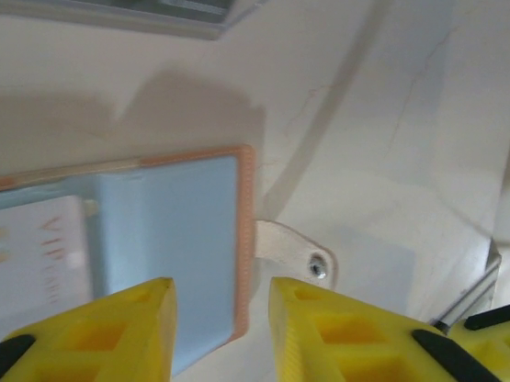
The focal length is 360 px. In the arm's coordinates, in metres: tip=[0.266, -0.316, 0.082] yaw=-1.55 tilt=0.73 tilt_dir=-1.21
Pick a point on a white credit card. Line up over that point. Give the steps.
White credit card: at (5, 269)
Where the gripper would land: (128, 231)
Gap right in the image ~ -0.041 m
Gap up in the image ~ -0.001 m
Image right, in the arm's axes = (cos(yaw), sin(yaw)) = (cos(-1.55), sin(-1.55)) = (0.021, -1.000)
Image up, in the arm's axes = (-sin(yaw), cos(yaw)) = (1.000, 0.021)
Move = gap right * image right + gap up * image up = -0.041 * (0.021, -1.000) + (-0.001) * (1.000, 0.021) = (-0.002, 0.041) m
New position = tip + move = (0.266, -0.316) + (-0.002, 0.041) = (0.264, -0.275) m
Distance to move = sqrt((-0.002)**2 + 0.041**2) = 0.041 m
Already lined up (within 0.02 m)? 0.041 >= 0.02, so no
